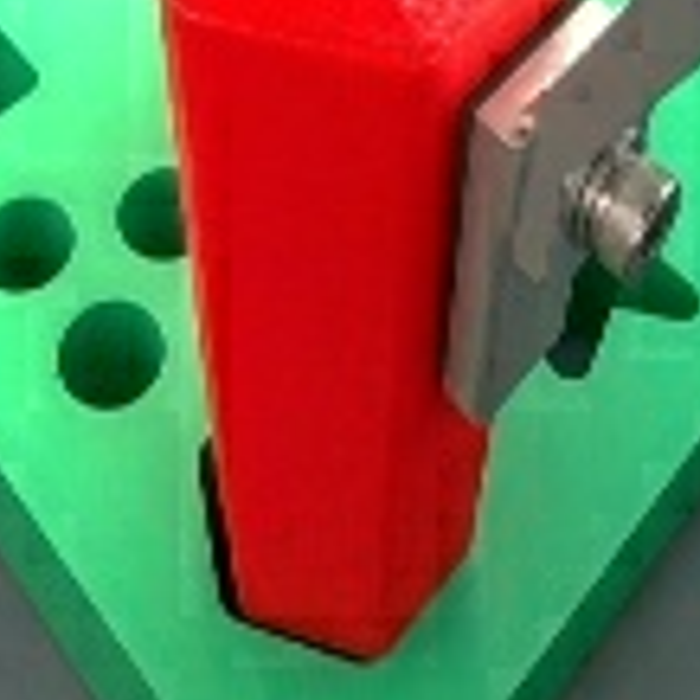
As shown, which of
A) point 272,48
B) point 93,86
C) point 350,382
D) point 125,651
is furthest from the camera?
point 93,86

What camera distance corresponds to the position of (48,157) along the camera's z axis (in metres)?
0.233

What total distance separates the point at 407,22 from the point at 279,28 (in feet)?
0.046

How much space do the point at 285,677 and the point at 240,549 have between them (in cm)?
2.1

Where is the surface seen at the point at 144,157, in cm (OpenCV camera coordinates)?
(-4.8, -3.4, 23.4)

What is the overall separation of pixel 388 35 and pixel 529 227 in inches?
0.97

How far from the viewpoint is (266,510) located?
15.8 cm

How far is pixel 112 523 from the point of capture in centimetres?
18.7

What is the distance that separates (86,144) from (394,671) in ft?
0.395

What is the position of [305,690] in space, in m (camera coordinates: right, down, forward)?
(-0.008, 0.045, 0.174)

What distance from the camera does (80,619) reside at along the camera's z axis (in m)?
0.195

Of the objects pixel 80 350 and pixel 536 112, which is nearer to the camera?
pixel 536 112

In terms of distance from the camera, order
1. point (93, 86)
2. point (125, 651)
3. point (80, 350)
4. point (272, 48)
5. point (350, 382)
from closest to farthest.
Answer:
point (272, 48) < point (350, 382) < point (125, 651) < point (80, 350) < point (93, 86)

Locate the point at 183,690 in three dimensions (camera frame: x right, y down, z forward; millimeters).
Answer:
(-29, 45, 173)

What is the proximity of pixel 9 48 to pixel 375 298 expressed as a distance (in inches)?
6.40

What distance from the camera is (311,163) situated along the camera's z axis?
119 millimetres

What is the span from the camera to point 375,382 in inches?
5.38

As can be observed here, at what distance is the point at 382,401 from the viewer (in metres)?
0.139

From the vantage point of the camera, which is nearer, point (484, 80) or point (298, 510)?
point (484, 80)

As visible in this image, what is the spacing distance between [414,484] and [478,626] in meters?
0.038

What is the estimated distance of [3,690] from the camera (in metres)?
0.222

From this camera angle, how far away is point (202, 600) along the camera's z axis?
18.1 cm

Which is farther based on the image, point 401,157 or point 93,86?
point 93,86
